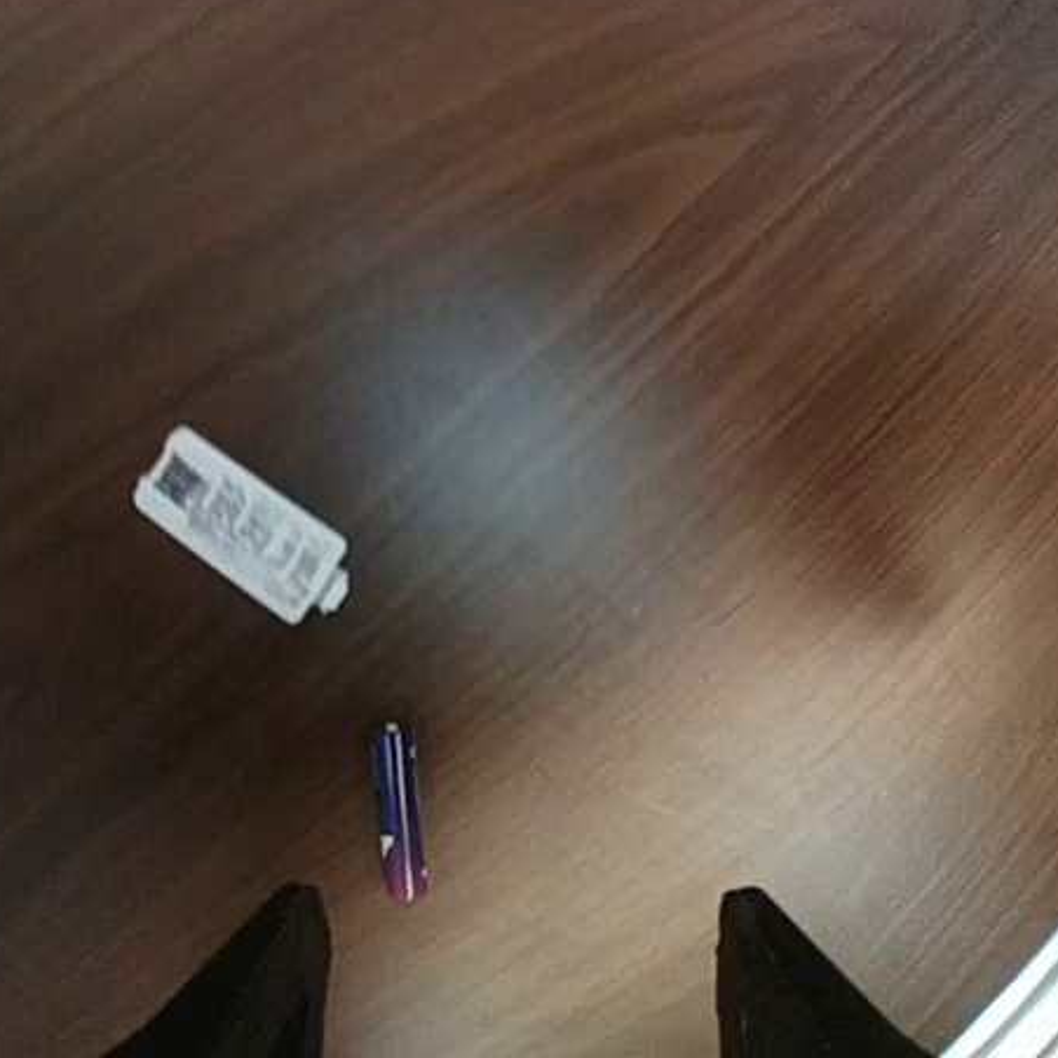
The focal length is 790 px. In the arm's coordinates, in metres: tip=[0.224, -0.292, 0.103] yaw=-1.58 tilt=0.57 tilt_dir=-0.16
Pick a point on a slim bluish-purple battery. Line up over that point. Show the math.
Slim bluish-purple battery: pixel (395, 763)
Where the gripper would land: (483, 784)
Gap right in the image ≈ -0.021 m
Gap up in the image ≈ 0.007 m
Image right, in the arm's axes = (cos(yaw), sin(yaw)) = (cos(-1.58), sin(-1.58)) = (-0.009, -1.000)
Image up, in the arm's axes = (-sin(yaw), cos(yaw)) = (1.000, -0.009)
Move = gap right × image right + gap up × image up = -0.021 × (-0.009, -1.000) + 0.007 × (1.000, -0.009) = (0.007, 0.021) m
Target = tip + move = (0.224, -0.292) + (0.007, 0.021) = (0.231, -0.271) m
Length of the move = √(0.007² + 0.021²) = 0.022 m
Lined up before the move (within 0.02 m)? 0.022 ≥ 0.02, so no
